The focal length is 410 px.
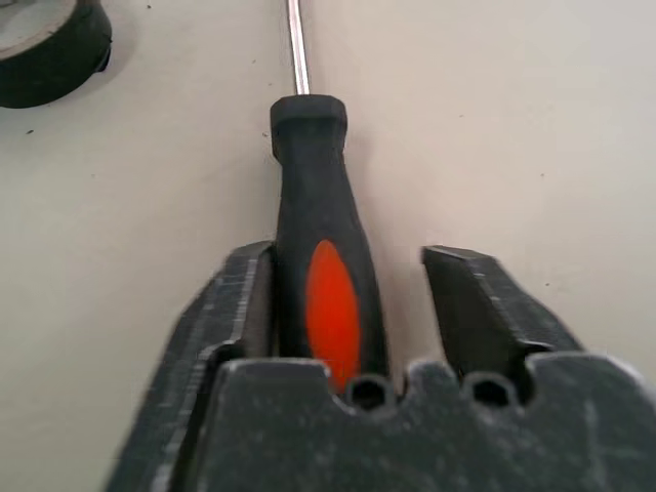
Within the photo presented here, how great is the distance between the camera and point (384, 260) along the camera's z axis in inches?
4.26

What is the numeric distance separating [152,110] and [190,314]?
0.08 metres

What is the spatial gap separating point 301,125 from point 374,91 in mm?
34

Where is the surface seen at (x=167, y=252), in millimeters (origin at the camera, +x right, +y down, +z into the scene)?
(-41, 3, 105)

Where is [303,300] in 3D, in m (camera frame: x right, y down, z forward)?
(-0.005, 0.012, 0.087)

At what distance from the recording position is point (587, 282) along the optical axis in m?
0.11

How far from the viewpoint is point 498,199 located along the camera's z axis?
11.7 cm

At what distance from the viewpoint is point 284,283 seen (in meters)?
0.09

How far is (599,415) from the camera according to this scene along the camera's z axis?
2.14 inches

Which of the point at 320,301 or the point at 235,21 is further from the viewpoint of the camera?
the point at 235,21

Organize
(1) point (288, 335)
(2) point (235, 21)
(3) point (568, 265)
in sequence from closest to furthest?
(1) point (288, 335) → (3) point (568, 265) → (2) point (235, 21)

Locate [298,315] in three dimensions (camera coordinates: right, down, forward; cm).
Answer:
(-0.6, 1.5, 8.7)

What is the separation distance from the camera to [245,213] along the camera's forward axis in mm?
110

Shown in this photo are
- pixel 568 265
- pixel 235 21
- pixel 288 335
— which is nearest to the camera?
pixel 288 335

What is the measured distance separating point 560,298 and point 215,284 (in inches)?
3.45

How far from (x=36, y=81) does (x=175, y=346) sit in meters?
0.11

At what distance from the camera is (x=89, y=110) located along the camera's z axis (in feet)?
0.40

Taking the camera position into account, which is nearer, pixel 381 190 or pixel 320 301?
pixel 320 301

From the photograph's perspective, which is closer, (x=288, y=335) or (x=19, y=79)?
(x=288, y=335)

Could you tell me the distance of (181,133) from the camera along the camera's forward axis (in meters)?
0.12

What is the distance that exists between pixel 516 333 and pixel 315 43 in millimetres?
112

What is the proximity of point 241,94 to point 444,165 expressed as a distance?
0.214 ft

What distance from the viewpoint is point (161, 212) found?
110 millimetres
